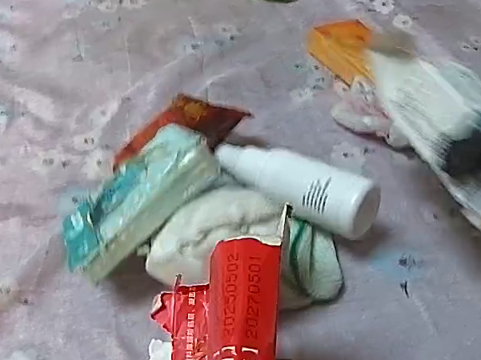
(1) If the wipes pack were shoved sideways into the torn red wrapper, which side of the wipes pack would take the hit, right or left, as the camera sees it?
Solution: right
(2) Pulled directly away from the camera, would the torn red wrapper lead the way ahead of the wipes pack?
Solution: no
(3) To move the wipes pack farther from the middle of the picture, which way would it have to go, left or right?
Solution: left
